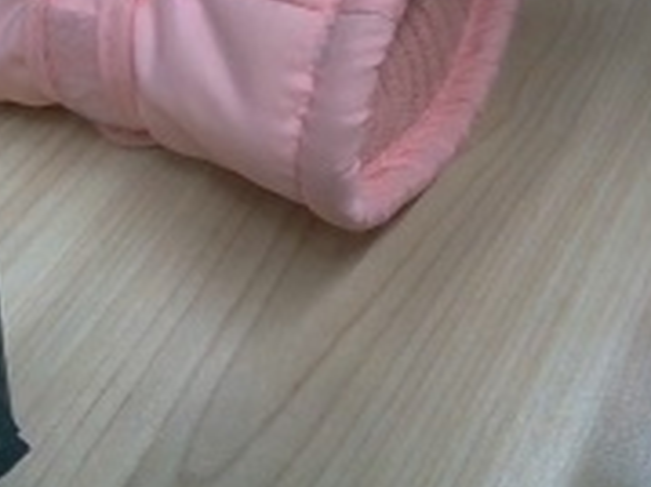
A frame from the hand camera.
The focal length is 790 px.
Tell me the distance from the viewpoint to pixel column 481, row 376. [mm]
approx. 120mm

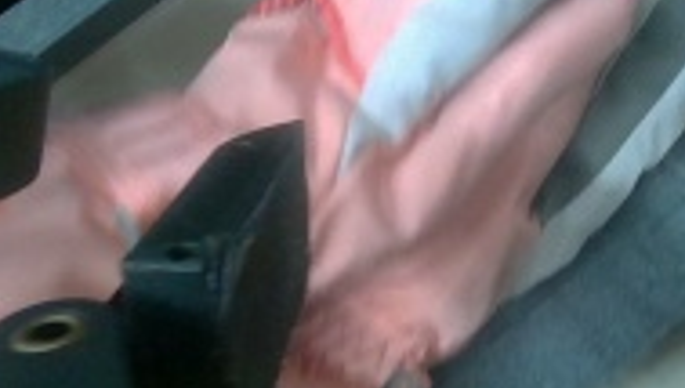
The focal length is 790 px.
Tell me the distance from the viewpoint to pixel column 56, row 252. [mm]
approx. 124mm

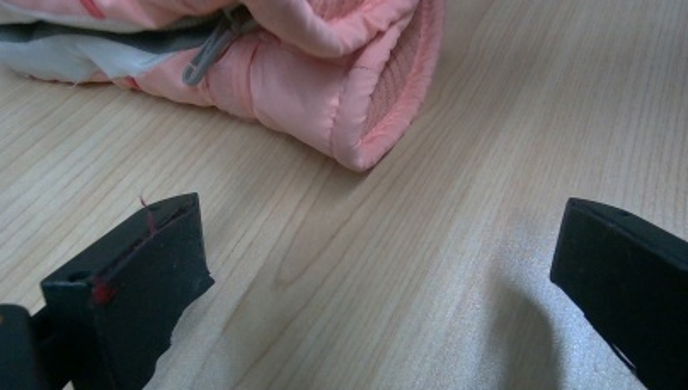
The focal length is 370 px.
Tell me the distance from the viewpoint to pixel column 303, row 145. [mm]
approx. 136mm

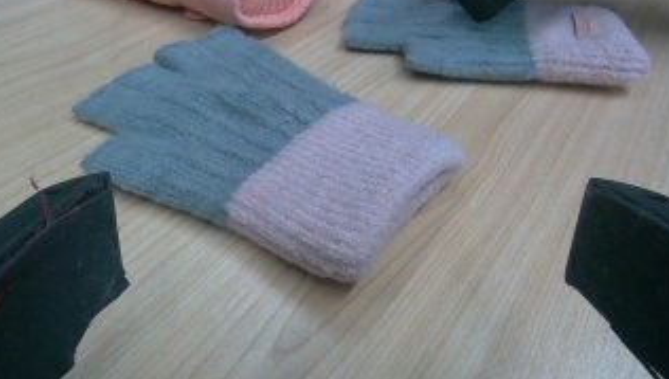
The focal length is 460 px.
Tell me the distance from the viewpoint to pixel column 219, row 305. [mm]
approx. 139mm

